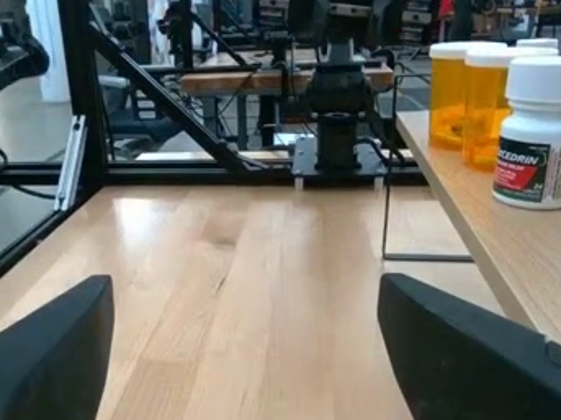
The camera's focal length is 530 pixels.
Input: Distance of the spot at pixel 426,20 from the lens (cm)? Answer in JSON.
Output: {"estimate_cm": 55.7}
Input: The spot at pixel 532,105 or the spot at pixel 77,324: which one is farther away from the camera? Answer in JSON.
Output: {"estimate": "spot at pixel 532,105"}
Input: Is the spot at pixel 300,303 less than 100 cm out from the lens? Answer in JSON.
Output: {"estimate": true}
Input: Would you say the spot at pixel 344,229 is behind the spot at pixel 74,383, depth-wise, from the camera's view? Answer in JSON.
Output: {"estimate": true}
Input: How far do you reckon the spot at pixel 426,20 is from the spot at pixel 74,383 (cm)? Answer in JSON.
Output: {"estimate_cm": 55.5}
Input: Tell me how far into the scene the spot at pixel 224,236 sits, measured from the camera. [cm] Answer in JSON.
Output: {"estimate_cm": 61.2}
